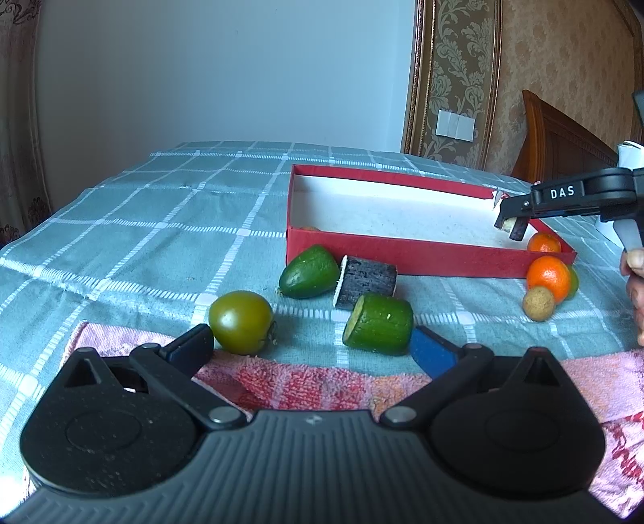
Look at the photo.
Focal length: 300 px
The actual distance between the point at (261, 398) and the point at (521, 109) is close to 145.8 centimetres.
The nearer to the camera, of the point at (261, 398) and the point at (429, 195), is the point at (261, 398).
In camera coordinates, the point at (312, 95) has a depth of 81.8 centimetres.
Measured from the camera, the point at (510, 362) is 8.6 centimetres away.
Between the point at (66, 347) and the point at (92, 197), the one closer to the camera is the point at (66, 347).
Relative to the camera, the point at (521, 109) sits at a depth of 97.0 centimetres.
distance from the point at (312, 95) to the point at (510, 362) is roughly 90.1 centimetres
